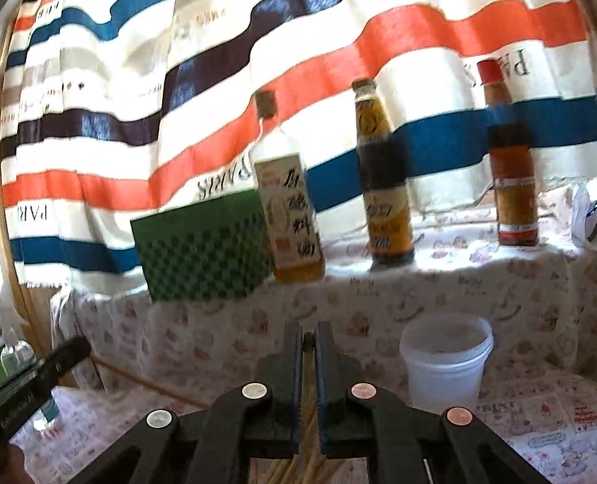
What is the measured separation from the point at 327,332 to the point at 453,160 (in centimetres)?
27.5

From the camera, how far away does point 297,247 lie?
0.392 meters

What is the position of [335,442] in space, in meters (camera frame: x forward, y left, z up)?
(0.065, -0.009, -0.050)

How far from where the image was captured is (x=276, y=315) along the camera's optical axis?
1.297 feet

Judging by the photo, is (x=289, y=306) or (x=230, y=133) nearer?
(x=289, y=306)

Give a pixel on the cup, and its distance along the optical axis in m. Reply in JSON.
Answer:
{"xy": [446, 364], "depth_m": 0.235}

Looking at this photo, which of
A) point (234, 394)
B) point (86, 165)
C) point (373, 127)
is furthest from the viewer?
point (86, 165)

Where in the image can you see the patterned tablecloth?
[585, 444]

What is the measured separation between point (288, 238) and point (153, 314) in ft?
0.886

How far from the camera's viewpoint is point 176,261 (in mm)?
401

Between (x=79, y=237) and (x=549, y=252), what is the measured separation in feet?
2.486

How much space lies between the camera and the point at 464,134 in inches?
11.56

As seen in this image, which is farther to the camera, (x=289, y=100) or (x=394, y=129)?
(x=289, y=100)

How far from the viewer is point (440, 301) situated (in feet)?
1.094

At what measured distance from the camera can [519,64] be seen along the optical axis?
0.868ft

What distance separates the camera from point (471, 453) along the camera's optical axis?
0.166 ft

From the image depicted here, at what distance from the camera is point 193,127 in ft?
1.437

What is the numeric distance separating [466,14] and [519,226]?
0.307 metres

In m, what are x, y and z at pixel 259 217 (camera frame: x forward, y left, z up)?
(0.449, 0.057, 0.036)
